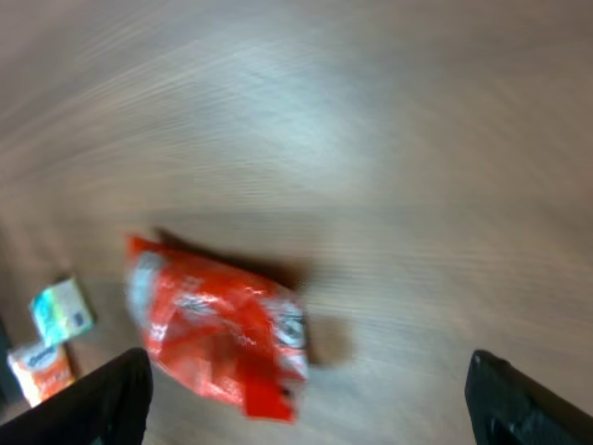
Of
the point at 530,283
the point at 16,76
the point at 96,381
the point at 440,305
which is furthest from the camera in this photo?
the point at 16,76

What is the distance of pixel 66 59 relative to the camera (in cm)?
30.0

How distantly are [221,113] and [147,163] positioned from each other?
83mm

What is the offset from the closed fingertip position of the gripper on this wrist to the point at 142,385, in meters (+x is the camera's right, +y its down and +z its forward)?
(-0.038, 0.002, -0.003)

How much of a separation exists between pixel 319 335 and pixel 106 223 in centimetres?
21.0

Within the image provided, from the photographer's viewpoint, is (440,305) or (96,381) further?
(440,305)

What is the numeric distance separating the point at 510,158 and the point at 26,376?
1.688ft

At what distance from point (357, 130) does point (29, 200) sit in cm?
38.8

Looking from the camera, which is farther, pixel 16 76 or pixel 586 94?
pixel 16 76

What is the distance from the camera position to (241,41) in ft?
0.647

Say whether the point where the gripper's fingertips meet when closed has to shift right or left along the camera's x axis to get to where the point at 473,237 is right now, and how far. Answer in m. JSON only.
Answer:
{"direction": "right", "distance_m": 0.067}

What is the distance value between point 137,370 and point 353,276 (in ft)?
0.404

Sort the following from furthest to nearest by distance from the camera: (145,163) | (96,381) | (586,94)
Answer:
(145,163), (586,94), (96,381)

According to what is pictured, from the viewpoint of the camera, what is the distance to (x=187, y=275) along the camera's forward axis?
237mm

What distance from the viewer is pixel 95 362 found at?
430 millimetres

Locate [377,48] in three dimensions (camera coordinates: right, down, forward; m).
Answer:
(0.032, -0.069, 0.157)

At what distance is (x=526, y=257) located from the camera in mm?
145

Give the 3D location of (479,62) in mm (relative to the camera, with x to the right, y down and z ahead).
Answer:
(64, -56, 137)

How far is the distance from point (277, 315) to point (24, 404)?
68.1cm

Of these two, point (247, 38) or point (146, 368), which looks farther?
point (247, 38)

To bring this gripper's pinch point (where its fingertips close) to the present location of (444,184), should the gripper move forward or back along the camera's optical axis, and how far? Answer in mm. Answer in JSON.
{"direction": "forward", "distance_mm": 61}

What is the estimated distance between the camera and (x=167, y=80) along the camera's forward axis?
0.238 m

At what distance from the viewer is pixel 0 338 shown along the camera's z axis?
62.1 cm

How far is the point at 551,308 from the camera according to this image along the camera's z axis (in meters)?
0.144

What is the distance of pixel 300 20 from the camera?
0.175 m

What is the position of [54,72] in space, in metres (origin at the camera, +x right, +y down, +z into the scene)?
(-0.187, -0.117, 0.314)

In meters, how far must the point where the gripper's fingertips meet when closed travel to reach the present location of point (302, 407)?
0.170
